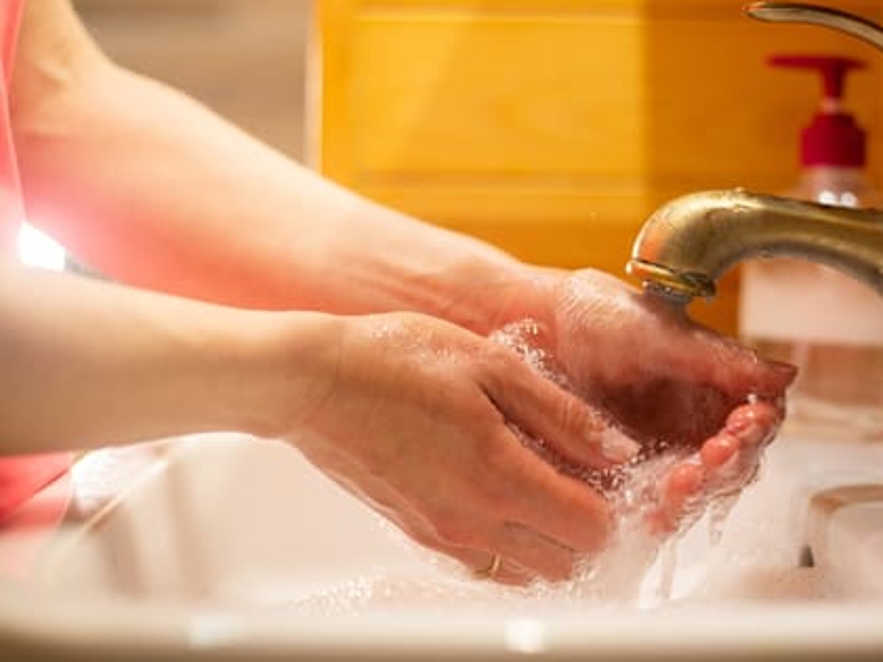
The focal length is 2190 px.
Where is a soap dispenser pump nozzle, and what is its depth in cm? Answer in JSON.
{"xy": [831, 116], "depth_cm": 104.2}
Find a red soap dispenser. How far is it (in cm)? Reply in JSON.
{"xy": [829, 299], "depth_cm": 103.7}
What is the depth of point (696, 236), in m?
0.806
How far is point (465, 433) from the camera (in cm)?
77.3
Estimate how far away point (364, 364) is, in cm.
76.4
